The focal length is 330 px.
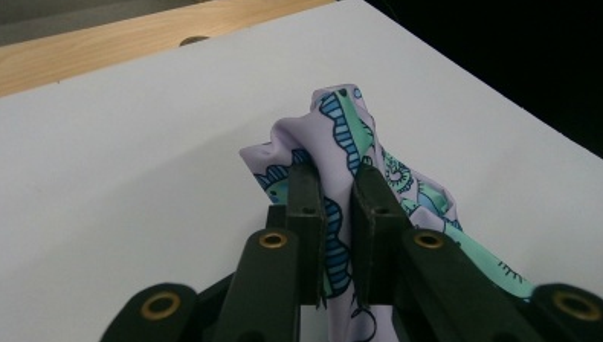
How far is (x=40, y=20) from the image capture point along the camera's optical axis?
1197 mm

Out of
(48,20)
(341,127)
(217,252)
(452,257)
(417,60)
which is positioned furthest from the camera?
(48,20)

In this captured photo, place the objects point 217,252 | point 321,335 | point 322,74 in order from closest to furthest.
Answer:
point 321,335 < point 217,252 < point 322,74

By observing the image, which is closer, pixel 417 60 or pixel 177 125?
pixel 177 125

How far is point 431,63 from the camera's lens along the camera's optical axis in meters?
0.412

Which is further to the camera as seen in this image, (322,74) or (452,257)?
(322,74)

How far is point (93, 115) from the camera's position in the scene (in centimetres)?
26.0

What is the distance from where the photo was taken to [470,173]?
308mm

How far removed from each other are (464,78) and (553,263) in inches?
9.24

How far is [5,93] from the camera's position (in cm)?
27.7

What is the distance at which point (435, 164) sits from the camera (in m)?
0.305

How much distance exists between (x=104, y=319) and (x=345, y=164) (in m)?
0.168

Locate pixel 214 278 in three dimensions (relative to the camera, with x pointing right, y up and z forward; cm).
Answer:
(-5.4, -6.7, 20.5)

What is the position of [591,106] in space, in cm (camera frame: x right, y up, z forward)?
(53.7, 12.0, 61.5)

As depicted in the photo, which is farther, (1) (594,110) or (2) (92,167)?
(1) (594,110)

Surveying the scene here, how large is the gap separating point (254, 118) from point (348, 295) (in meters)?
0.223

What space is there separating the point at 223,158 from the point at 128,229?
0.279ft

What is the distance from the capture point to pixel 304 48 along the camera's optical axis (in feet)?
1.230

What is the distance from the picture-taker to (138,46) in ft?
1.144

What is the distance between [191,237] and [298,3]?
0.388 meters

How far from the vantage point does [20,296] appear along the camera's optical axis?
178 mm

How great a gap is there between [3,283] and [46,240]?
2.8 cm

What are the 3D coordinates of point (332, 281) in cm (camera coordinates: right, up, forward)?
(0.9, -3.1, 9.4)
